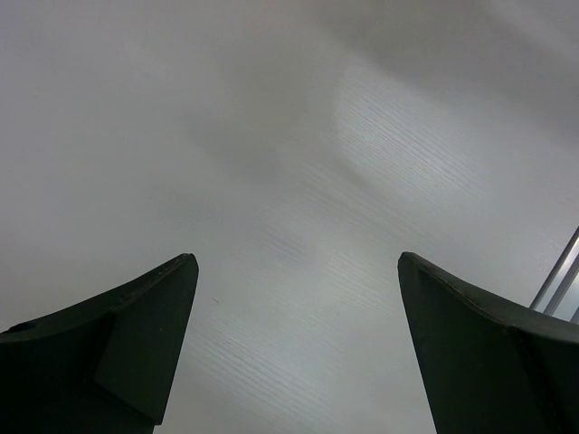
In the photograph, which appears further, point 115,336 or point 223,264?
point 223,264

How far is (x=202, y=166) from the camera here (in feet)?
1.071

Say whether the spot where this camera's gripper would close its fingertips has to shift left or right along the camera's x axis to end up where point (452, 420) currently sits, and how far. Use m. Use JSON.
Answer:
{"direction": "right", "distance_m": 0.044}

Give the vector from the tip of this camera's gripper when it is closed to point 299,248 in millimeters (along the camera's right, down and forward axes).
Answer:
(5, 10, 187)

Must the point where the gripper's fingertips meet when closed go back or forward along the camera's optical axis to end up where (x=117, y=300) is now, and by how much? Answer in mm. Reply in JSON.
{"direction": "back", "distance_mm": 56}

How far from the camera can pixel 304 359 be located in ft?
1.115

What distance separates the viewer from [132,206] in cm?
32.3

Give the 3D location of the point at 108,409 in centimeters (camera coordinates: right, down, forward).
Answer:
(-4.4, 4.5, 8.2)

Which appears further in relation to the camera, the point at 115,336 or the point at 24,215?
the point at 24,215

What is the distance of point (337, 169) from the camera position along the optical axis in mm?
336

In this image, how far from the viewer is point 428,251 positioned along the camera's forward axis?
34.6 cm

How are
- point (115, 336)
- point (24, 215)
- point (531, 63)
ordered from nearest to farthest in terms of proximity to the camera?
point (115, 336), point (24, 215), point (531, 63)

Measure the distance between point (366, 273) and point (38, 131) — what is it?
32.9 centimetres

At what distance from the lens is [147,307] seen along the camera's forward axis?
4.00 inches

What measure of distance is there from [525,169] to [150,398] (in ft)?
1.261

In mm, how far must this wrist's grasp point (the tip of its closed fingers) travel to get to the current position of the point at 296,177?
193

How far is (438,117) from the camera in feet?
1.125

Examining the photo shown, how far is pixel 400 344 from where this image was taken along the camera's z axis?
1.139 ft

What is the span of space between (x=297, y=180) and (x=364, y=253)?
0.095 m

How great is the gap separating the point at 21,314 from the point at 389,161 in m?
0.369

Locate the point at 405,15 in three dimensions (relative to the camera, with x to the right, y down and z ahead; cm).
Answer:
(10.8, -19.5, 33.7)

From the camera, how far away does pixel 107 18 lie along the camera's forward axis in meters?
0.315

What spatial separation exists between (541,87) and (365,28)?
18.7 centimetres

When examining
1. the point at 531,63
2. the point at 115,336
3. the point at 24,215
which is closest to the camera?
the point at 115,336

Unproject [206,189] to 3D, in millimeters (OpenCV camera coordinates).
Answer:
(-81, -26, 327)

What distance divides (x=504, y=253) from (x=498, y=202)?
0.052 m

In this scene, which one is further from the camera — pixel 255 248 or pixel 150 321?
pixel 255 248
